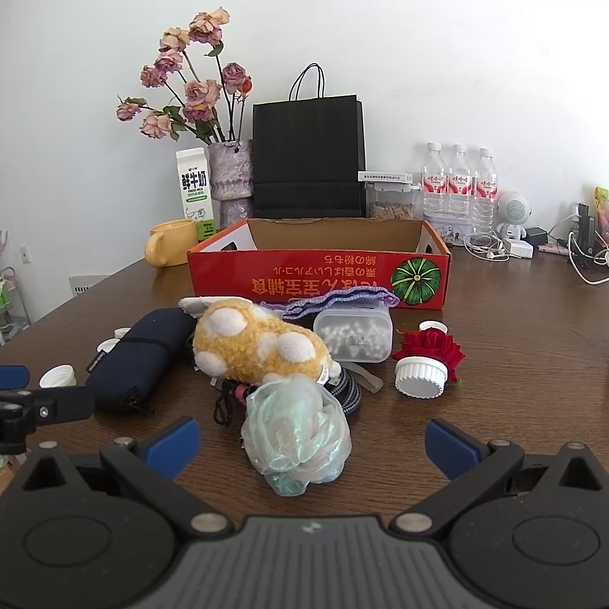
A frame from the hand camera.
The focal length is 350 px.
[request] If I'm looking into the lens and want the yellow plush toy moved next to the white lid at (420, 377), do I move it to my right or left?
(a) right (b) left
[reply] b
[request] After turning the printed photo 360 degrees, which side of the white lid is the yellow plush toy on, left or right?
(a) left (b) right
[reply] a
